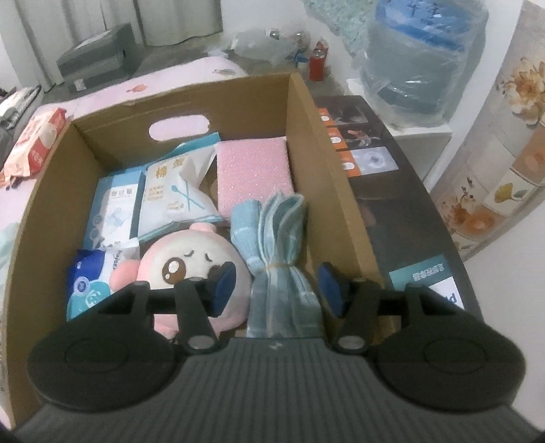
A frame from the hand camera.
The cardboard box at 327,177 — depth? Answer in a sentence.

The distance between the lens and the cardboard box at 327,177 is 165mm.

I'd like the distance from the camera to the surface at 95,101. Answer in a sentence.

The distance between the lens and the surface at 95,101 is 431mm.

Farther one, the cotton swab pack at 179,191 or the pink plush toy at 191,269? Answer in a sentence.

Of the cotton swab pack at 179,191 and the pink plush toy at 191,269, the one sitting further away is the cotton swab pack.

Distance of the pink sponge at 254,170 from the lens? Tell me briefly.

The depth at the pink sponge at 254,170 is 268mm.

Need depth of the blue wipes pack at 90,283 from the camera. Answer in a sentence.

The distance from the camera to the blue wipes pack at 90,283 comes out to 190mm.

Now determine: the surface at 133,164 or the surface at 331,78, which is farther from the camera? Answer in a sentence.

In terms of distance to the camera, between the surface at 133,164 and the surface at 331,78 the larger belongs to the surface at 331,78.

